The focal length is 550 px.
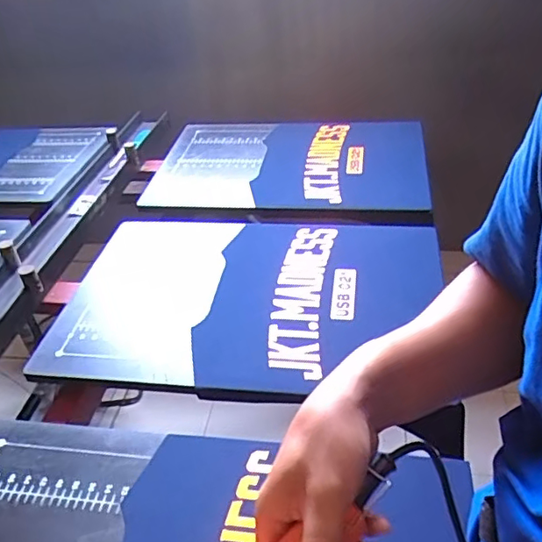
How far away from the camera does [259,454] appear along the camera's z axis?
2.104ft

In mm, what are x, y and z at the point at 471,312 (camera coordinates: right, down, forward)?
(161, 33, 438)

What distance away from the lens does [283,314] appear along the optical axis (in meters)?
0.848

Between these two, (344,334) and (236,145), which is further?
(236,145)

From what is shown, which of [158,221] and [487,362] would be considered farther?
[158,221]

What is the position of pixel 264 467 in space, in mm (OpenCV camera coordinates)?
(-8, 228, 633)

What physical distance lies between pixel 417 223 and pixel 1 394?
5.539ft

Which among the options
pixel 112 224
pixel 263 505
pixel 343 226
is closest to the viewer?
pixel 263 505

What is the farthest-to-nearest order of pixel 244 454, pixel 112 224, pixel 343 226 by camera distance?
pixel 112 224
pixel 343 226
pixel 244 454

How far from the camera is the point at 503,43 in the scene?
1.572 meters

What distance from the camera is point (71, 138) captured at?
1.519 meters

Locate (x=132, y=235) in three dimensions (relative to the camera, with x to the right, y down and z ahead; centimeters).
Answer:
(-26.7, -6.9, 105.3)

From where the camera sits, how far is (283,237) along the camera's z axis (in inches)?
40.12

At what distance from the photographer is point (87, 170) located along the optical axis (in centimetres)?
128.8

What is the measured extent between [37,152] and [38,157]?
0.029 m

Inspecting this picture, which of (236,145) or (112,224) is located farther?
(236,145)

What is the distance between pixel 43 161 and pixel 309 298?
0.907 m

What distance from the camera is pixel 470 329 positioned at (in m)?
0.430

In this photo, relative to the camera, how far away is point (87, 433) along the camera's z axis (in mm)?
690

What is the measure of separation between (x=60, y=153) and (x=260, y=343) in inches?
37.64

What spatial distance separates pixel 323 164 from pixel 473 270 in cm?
83.6

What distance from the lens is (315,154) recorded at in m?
1.320

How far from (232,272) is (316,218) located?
24.2cm
